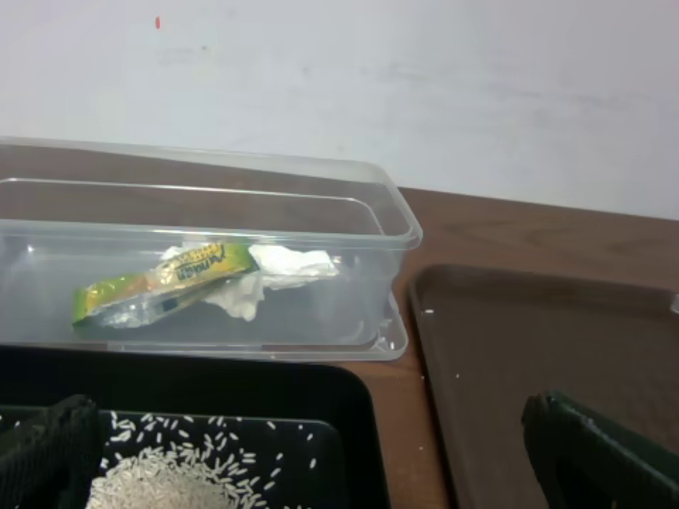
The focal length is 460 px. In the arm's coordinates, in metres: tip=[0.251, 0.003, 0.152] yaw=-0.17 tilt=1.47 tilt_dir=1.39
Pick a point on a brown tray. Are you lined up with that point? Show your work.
Brown tray: pixel (628, 347)
Where the gripper would land, going straight down: below the image
Gap right in the image ~ 0.290 m
Gap up in the image ~ 0.224 m
Image right, in the arm's axes = (cos(yaw), sin(yaw)) = (cos(-0.17), sin(-0.17)) = (0.986, -0.169)
Image up, in the arm's axes = (-sin(yaw), cos(yaw)) = (0.169, 0.986)
Move = gap right * image right + gap up * image up = 0.290 * (0.986, -0.169) + 0.224 * (0.169, 0.986) = (0.324, 0.172) m
New position = tip + move = (0.251, 0.003) + (0.324, 0.172) = (0.575, 0.175) m
Distance to move = sqrt(0.324**2 + 0.172**2) = 0.367 m
Lined up (within 0.02 m)? 0.367 >= 0.02, so no
